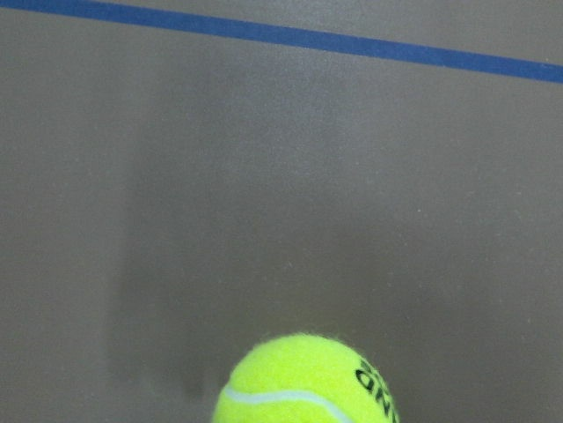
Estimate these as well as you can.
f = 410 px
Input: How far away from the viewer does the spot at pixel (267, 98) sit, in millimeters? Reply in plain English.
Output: 207 mm or so.
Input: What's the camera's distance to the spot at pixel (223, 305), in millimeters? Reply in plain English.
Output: Approximately 192 mm.
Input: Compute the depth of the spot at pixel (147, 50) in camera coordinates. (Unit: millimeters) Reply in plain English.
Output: Approximately 208 mm.
